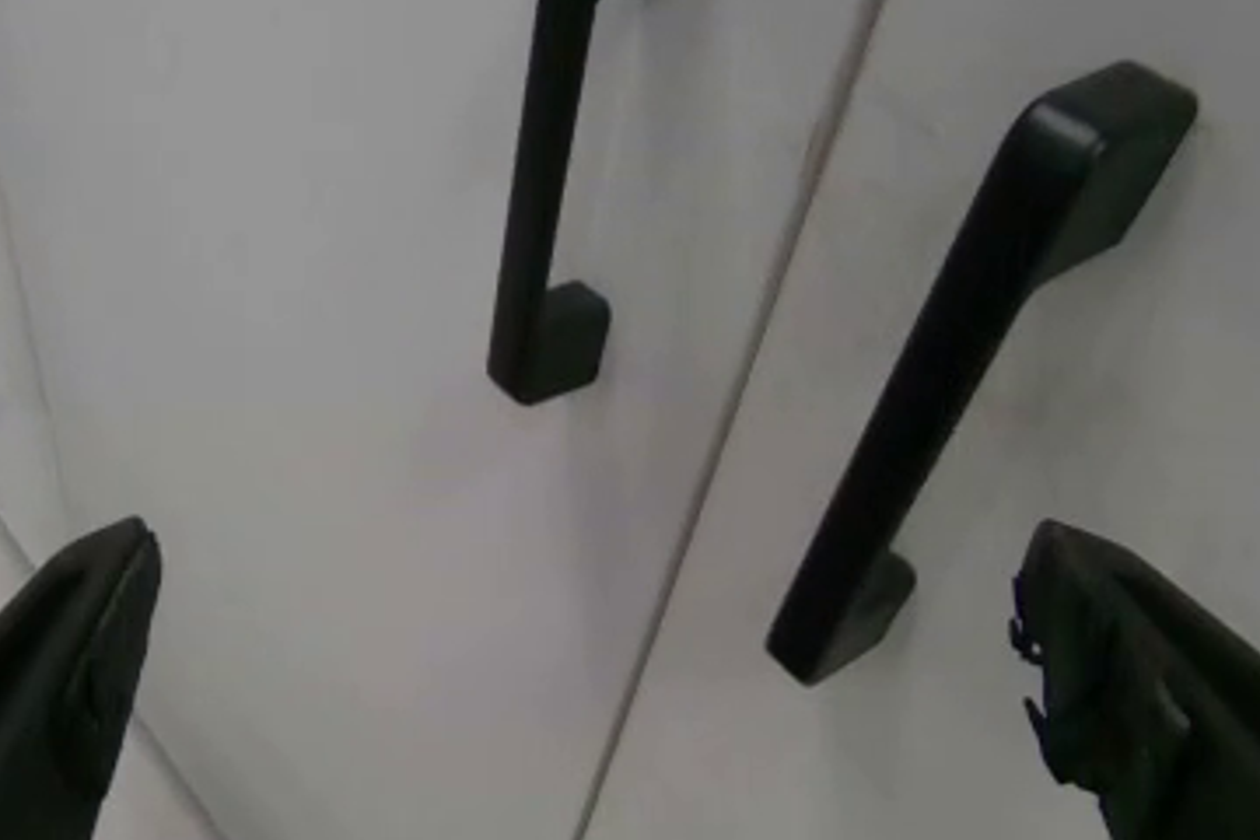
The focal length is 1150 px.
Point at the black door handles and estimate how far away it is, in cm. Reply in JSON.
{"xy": [964, 376], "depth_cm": 12.1}
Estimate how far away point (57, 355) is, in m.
0.58
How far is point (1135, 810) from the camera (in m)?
0.10
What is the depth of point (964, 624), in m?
0.17
